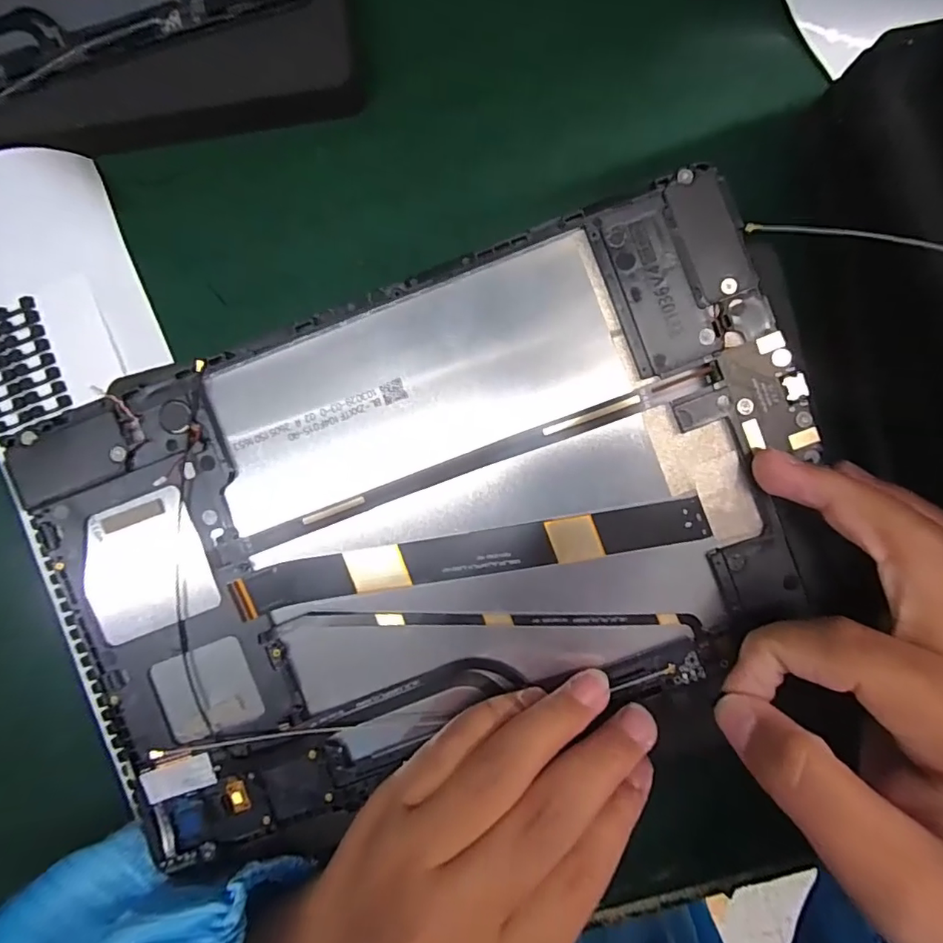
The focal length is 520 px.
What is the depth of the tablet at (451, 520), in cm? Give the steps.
Edge pixels: (4, 448), (821, 448)
Physical span ≈ 25.7 cm
Span in pixels = 821 - 4 = 817 px
Distance from the camera = focal length * physical span / span in pixels = 520 * 25.7 / 817 = 16.4 cm
